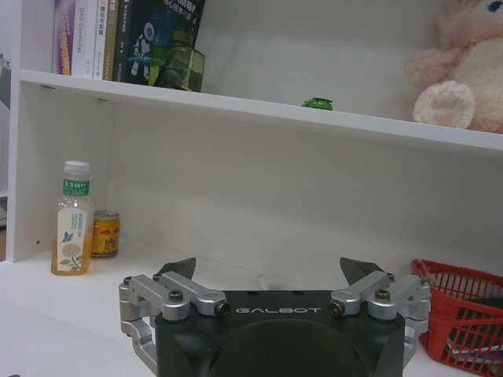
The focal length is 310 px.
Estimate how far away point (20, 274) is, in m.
0.533
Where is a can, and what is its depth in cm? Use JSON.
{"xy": [104, 232], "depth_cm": 62.2}
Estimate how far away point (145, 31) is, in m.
0.542
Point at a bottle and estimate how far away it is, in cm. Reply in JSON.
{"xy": [71, 221], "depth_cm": 53.4}
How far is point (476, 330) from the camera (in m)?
0.440
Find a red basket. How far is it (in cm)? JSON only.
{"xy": [460, 315], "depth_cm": 44.5}
